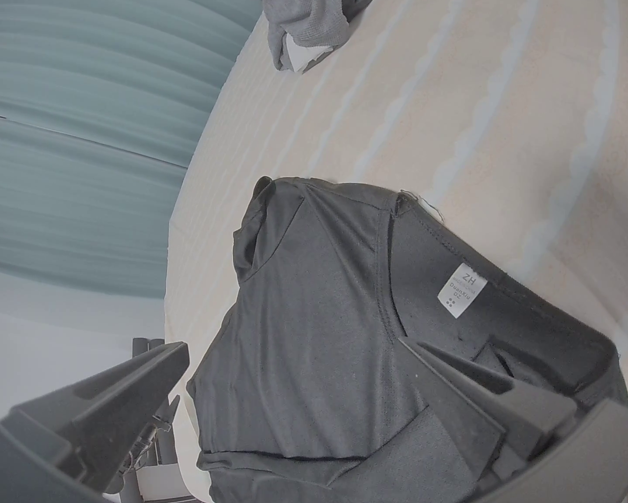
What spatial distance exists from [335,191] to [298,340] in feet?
0.52

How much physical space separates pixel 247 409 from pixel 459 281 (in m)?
0.31

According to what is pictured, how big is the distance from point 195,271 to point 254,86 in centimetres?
55.5

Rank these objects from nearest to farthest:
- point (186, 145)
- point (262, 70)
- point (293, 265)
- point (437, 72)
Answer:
1. point (437, 72)
2. point (293, 265)
3. point (262, 70)
4. point (186, 145)

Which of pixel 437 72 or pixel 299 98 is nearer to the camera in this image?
pixel 437 72

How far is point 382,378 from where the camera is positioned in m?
0.16

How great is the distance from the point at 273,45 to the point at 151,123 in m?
1.27

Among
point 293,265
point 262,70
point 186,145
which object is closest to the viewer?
point 293,265

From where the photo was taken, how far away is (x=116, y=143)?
3.411ft

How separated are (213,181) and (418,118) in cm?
59.6

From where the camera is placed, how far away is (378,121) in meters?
0.20

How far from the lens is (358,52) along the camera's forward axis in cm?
22.5

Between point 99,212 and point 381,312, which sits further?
point 99,212

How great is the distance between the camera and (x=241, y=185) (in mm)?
426

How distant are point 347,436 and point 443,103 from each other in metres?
0.28

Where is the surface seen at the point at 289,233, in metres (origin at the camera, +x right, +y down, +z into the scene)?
(-0.029, -0.021, 0.272)

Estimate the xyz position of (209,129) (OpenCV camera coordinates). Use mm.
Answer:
(-479, -567, 894)

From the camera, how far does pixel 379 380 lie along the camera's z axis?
161 millimetres

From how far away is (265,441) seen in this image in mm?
238

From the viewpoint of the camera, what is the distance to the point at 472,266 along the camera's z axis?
129 mm

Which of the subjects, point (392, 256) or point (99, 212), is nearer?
point (392, 256)

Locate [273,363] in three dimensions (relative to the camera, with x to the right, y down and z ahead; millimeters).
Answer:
(-45, 133, 253)

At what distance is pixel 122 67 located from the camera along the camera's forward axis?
0.76m
